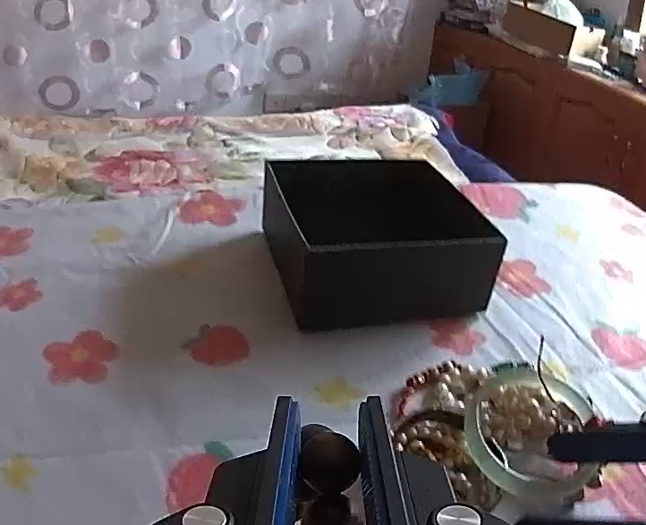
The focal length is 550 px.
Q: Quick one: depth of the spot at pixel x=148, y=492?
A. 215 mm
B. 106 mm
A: A.
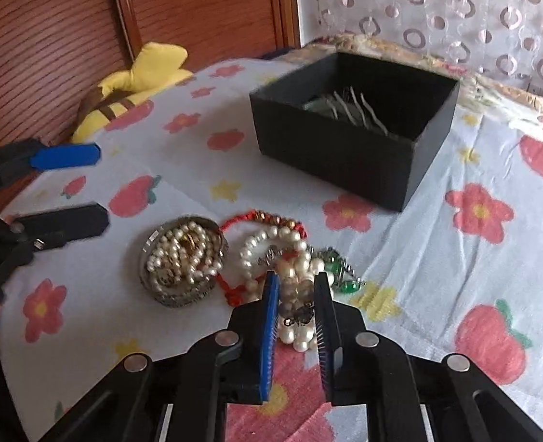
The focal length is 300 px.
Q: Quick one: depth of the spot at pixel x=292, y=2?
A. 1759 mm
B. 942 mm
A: A.
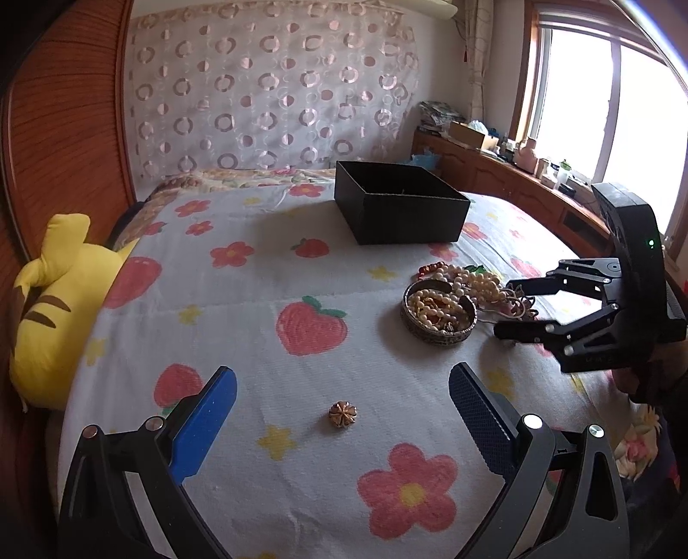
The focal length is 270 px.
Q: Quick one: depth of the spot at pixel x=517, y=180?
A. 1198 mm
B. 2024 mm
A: A.
